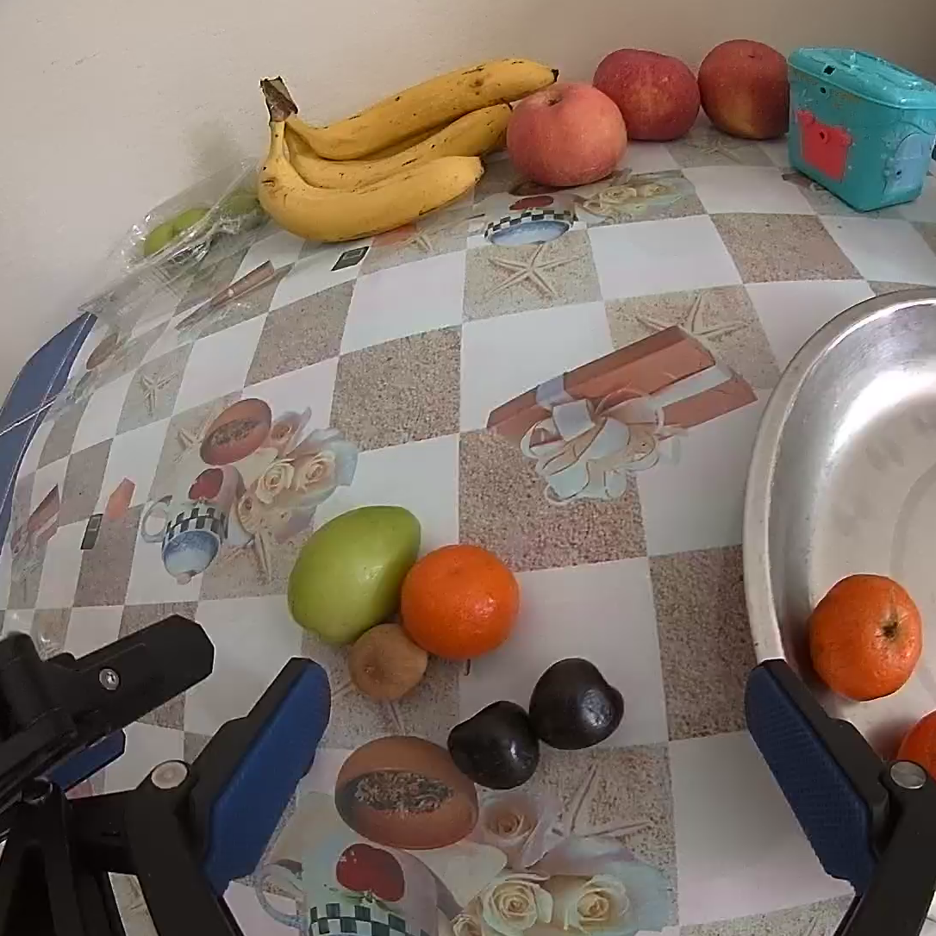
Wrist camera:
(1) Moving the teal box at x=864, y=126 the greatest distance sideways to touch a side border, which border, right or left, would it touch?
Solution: Left.
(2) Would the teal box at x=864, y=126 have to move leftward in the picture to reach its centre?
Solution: Yes.
